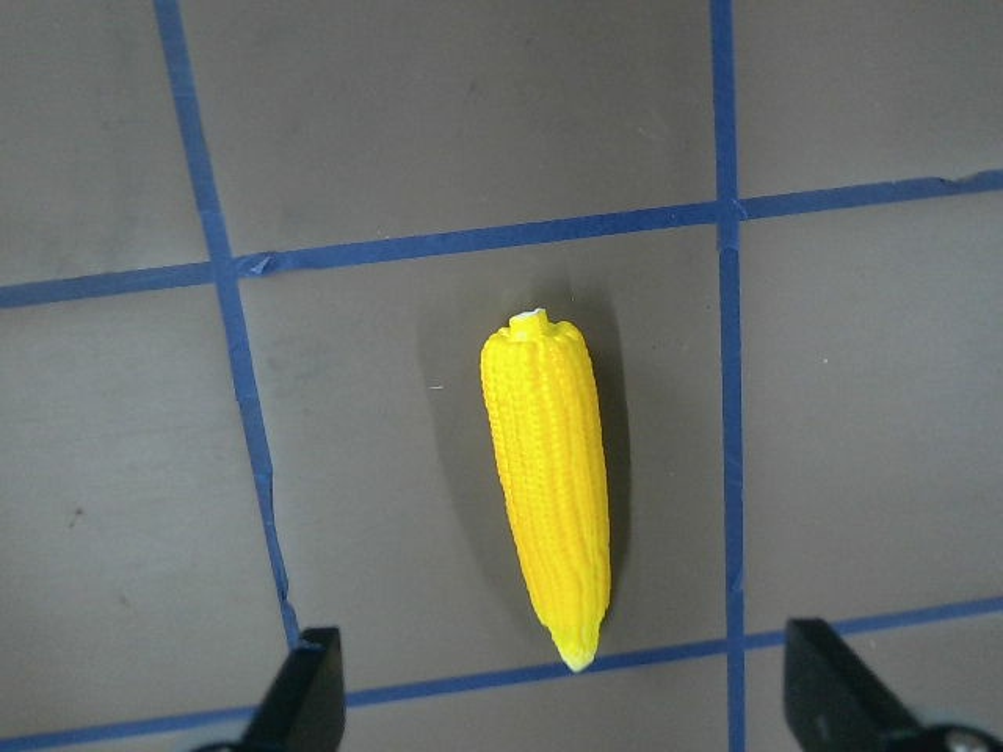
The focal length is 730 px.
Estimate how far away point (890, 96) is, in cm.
33.5
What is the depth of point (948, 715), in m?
0.438
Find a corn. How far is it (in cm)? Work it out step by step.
Position in the image: (549, 486)
Endpoints: (505, 500), (606, 481)
Span in the image = sqrt((606 - 505)**2 + (500 - 481)**2) = 103 px
Actual span ~ 4.8 cm
Depth = focal length * actual span / span in the image = 730 * 4.8 / 103 = 34.0 cm
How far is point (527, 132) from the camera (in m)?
0.328
